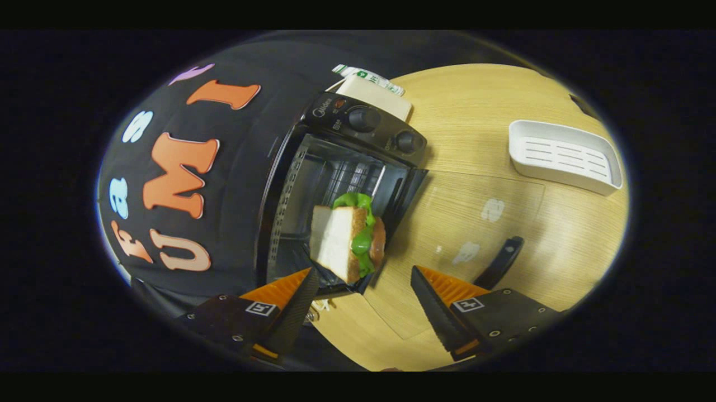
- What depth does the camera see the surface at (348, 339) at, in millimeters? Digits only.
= 295
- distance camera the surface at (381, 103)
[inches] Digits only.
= 10.6
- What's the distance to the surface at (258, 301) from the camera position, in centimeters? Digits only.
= 8.1
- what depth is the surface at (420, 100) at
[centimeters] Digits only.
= 27.2
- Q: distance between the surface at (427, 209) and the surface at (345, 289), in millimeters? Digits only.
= 200
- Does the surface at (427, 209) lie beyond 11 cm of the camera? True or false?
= true
